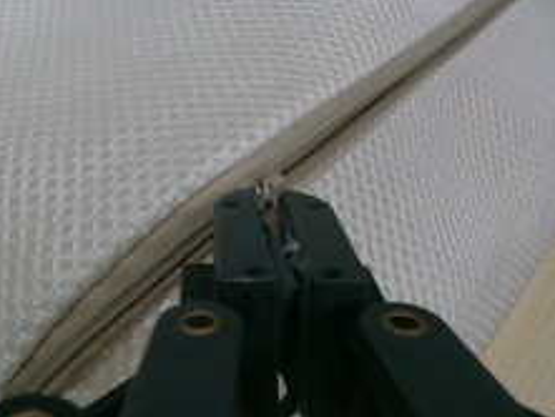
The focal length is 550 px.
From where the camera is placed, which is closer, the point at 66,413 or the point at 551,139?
the point at 66,413

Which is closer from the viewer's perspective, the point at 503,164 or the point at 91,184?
the point at 91,184

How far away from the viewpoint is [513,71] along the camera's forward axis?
0.254 meters

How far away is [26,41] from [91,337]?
10.8 cm

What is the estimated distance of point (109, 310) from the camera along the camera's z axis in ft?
0.375

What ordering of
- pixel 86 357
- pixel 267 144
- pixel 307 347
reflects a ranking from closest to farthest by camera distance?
pixel 307 347 → pixel 86 357 → pixel 267 144

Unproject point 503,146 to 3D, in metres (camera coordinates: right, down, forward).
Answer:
(0.090, -0.025, 0.227)

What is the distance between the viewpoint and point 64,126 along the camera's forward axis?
0.489 feet

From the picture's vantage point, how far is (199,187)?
0.422 feet

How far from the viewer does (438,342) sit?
0.069 meters

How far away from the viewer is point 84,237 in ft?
0.378

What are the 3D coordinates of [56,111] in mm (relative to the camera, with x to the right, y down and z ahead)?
(-65, -28, 154)

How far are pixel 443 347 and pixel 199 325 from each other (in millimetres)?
31

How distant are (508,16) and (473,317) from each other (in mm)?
165

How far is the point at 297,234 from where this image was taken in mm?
91

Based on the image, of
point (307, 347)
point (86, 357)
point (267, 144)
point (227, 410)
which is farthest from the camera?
point (267, 144)

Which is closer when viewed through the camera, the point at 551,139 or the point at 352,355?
the point at 352,355

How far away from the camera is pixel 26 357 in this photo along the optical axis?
99mm

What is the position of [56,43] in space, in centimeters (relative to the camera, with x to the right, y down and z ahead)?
(-7.2, -5.4, 17.0)

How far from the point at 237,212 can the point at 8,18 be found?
0.412 feet

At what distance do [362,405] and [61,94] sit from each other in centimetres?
12.9

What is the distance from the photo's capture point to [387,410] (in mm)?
63

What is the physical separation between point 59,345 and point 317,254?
0.186 ft
